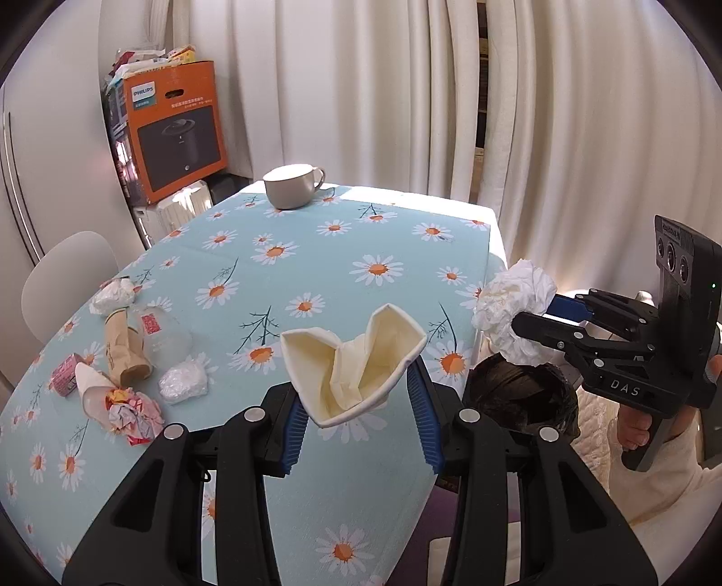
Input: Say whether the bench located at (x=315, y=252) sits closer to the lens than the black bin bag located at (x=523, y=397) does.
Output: Yep
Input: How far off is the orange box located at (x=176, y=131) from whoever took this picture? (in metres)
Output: 0.762 metres from the camera.
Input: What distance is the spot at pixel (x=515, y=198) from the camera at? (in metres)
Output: Maybe 0.677 metres.
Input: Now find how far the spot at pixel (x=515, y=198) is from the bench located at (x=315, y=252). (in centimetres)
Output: Close to 62.5 centimetres.
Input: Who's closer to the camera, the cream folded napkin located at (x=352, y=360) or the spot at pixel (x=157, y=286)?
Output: The cream folded napkin located at (x=352, y=360), by the look of it.
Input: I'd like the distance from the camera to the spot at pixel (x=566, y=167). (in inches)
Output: It's about 22.4 inches away.
